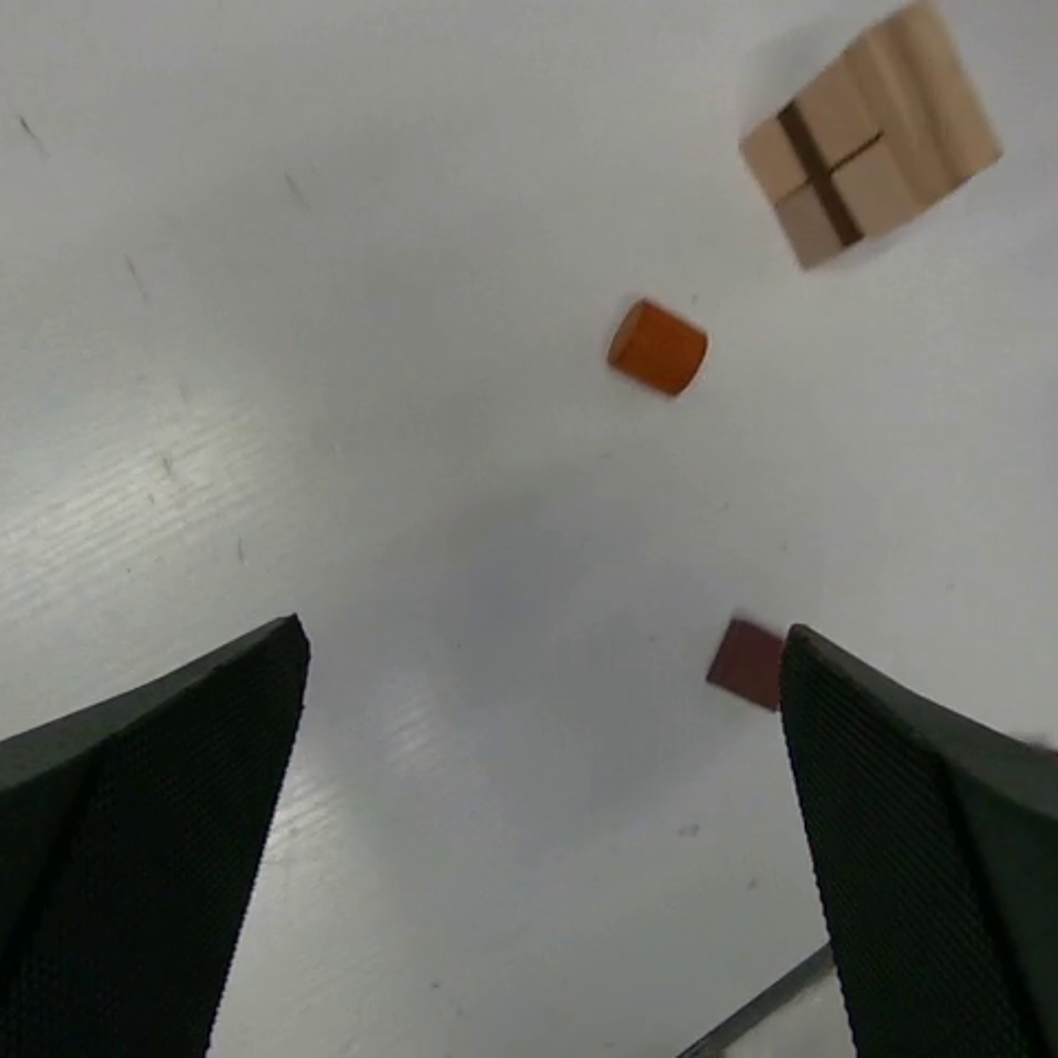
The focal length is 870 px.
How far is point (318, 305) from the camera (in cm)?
31.9
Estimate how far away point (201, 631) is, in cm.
30.9
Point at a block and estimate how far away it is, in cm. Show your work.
Position in the image: (655, 347)
Opposite edges: (621, 328), (696, 369)
Apparent size = sqrt((696 - 621)^2 + (369 - 328)^2) = 85 px
True size ≈ 3.3 cm
Depth = focal length * true size / apparent size = 870 * 3.3 / 85 = 33.8 cm
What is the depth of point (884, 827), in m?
0.099
